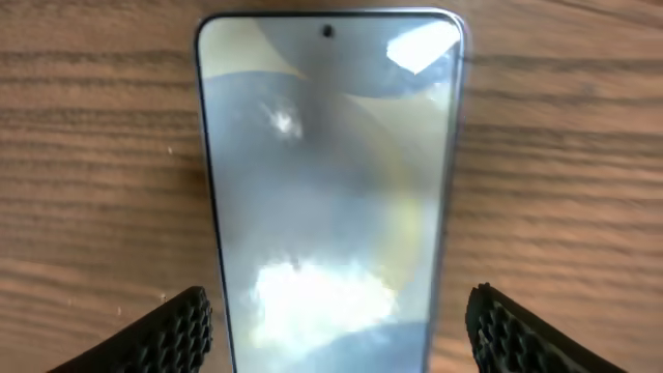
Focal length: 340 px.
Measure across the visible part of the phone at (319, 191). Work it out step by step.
True size ≈ 8.0 cm
Opposite edges: (210, 191), (448, 191)
Apparent size = 448 - 210 = 238 px
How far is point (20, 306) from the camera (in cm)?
13.2
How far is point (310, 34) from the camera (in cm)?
9.7
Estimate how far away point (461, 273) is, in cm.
12.4
